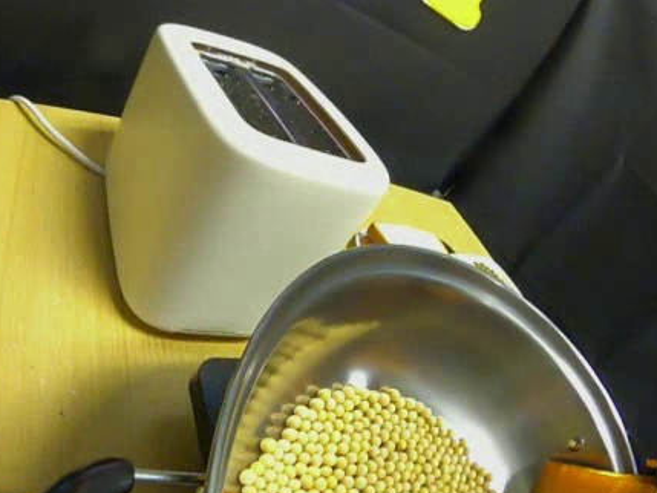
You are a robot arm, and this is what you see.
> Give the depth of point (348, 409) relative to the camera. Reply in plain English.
The z-distance from the camera to point (348, 409) is 0.233 m.
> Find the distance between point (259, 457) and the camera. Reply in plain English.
Along the camera's viewing axis, point (259, 457) is 0.188 m out.
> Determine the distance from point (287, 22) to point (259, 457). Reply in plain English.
In the real scene, point (287, 22) and point (259, 457) are separated by 0.638 m, point to point.
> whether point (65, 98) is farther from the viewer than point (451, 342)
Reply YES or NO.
YES.
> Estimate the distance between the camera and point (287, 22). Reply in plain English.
The camera's distance to point (287, 22) comes out to 0.635 m.
